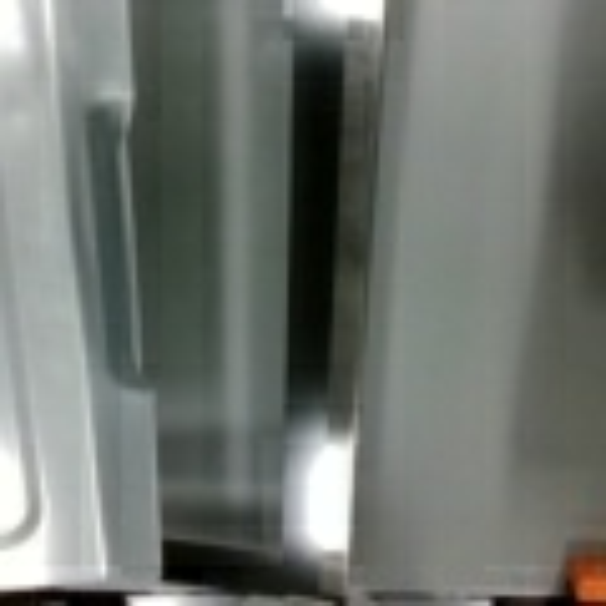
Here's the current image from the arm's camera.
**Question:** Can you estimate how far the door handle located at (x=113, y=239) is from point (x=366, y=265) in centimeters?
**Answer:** 8.7 cm

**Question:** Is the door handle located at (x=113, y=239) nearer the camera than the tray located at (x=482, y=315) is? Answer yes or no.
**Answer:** yes

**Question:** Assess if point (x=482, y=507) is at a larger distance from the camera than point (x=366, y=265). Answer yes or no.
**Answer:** yes

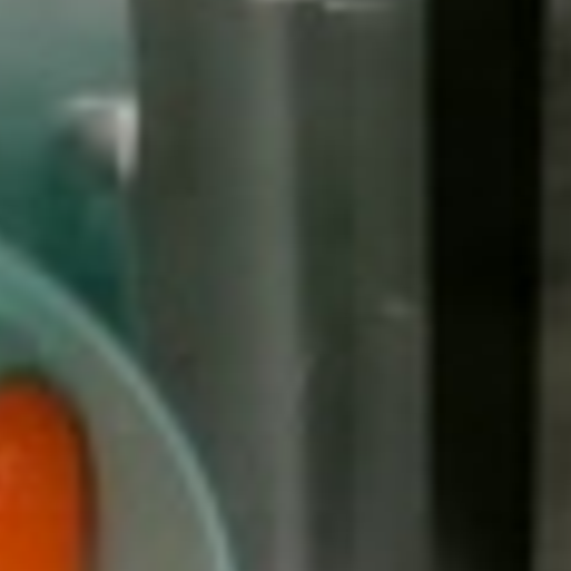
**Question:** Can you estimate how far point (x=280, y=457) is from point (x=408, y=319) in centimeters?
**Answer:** 3.0 cm

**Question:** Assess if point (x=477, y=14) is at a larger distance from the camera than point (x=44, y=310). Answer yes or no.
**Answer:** yes

